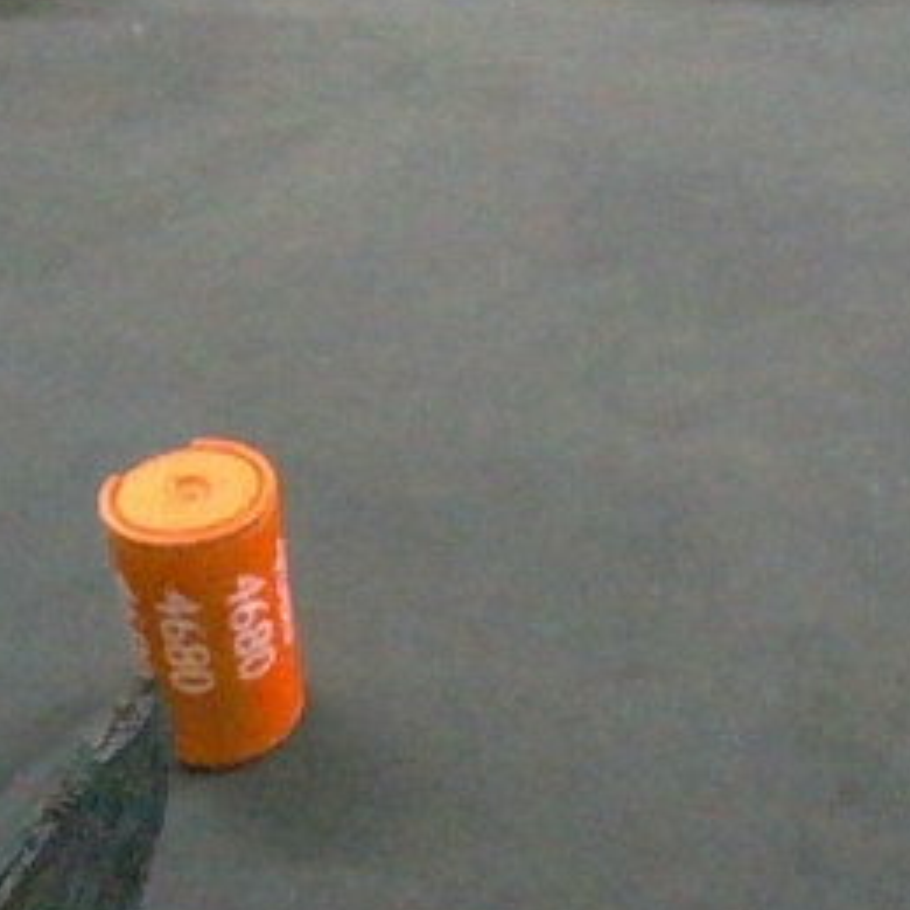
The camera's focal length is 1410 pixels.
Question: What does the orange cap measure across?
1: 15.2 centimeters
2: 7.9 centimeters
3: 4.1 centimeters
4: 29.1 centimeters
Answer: 3

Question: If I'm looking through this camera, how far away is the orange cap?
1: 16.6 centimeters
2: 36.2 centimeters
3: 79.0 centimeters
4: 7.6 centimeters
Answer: 2

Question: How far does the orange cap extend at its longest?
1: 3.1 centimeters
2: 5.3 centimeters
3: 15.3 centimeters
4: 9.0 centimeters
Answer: 4

